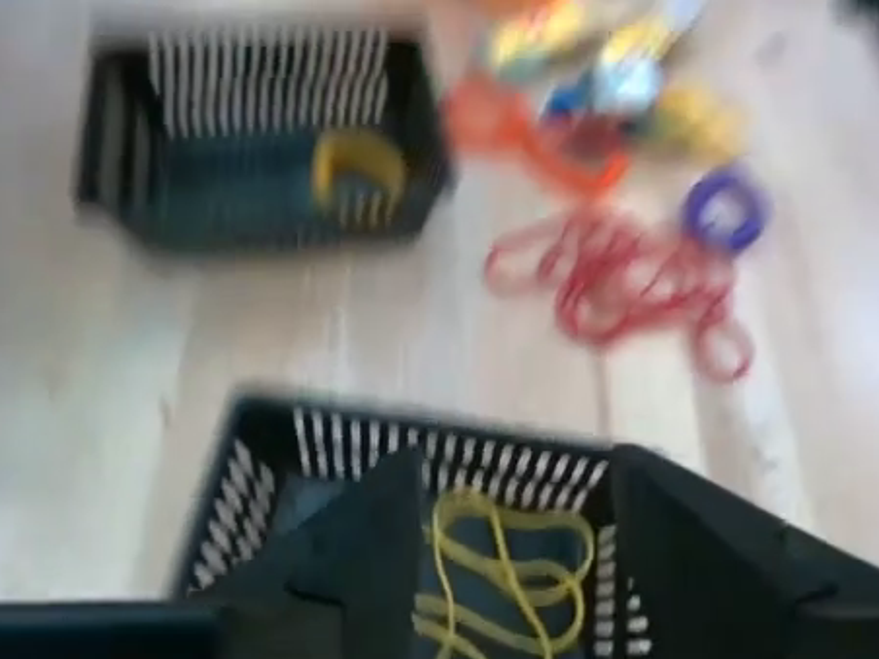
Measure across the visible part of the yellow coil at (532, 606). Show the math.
True size ~ 5.6 cm
Endpoints: (441, 594), (584, 613)
Apparent size = sqrt((584 - 441)**2 + (613 - 594)**2) = 144 px
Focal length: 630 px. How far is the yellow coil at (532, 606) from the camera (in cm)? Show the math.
Distance = focal length * true size / apparent size = 630 * 5.6 / 144 = 24.5 cm
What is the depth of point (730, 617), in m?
0.069
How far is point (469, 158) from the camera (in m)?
0.353
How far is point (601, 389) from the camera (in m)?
0.294
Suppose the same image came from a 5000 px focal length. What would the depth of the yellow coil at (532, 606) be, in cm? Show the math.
Distance = focal length * true size / apparent size = 5000 * 5.6 / 144 = 194.4 cm
